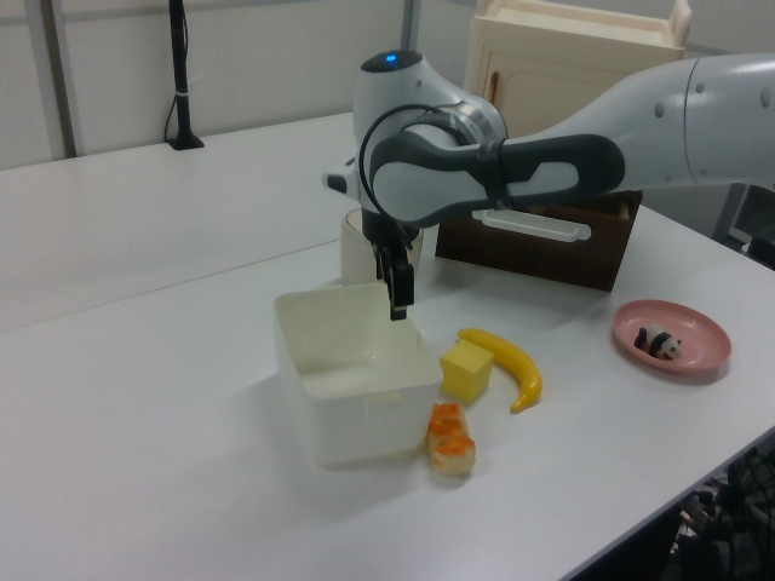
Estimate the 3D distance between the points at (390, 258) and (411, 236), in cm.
3.8
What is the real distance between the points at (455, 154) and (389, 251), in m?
0.254
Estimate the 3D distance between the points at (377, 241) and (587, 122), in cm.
34.8
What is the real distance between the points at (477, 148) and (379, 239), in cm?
25.7
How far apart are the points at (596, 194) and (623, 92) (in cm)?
9.1
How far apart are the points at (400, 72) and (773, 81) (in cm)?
35.7
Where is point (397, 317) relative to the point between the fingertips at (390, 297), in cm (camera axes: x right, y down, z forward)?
0.9, 2.7, -5.0
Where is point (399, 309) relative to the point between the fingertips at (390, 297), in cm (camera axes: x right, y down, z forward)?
1.1, 1.5, -5.9
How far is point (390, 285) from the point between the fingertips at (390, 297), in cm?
7.5
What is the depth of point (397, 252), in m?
0.931
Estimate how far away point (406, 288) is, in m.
0.929
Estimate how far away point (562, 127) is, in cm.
65.7
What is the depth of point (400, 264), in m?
0.924
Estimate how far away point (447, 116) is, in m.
0.762
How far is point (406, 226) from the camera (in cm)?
91.1
